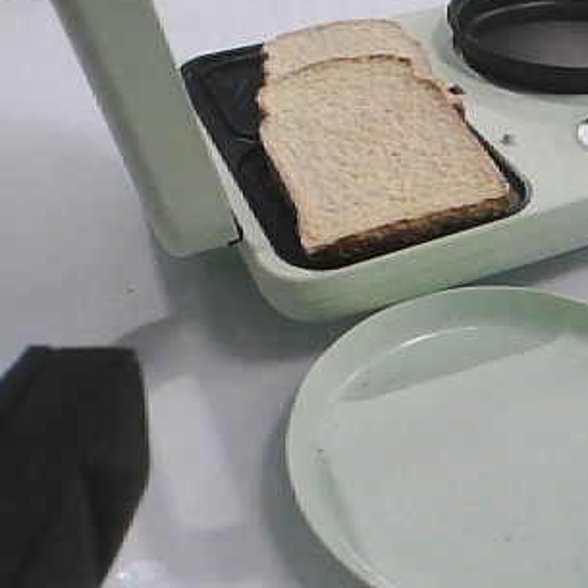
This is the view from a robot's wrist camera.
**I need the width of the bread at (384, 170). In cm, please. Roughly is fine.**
About 10 centimeters across.

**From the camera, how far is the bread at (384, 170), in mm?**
The depth is 474 millimeters.

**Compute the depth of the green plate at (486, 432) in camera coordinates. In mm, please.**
Close to 426 millimeters.

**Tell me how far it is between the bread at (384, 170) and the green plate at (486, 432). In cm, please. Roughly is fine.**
About 14 centimeters, straight-line.

